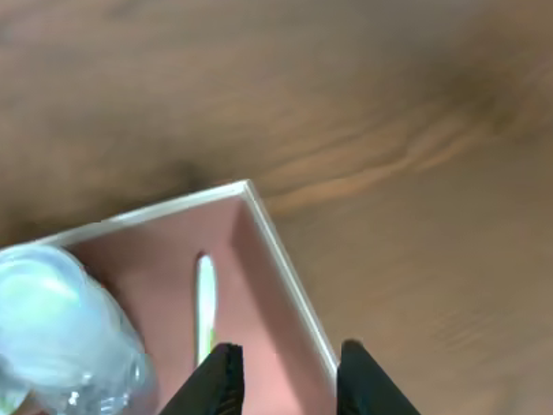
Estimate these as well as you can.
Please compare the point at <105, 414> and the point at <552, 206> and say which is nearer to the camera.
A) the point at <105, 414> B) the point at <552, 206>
A)
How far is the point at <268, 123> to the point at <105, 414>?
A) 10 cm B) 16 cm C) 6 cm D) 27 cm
D)
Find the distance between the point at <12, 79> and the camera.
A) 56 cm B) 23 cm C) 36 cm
C)
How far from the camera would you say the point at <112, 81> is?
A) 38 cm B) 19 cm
A)
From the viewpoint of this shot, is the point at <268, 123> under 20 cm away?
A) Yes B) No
B)
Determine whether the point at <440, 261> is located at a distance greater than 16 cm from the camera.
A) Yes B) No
A)
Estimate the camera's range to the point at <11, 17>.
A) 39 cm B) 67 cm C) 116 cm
A)
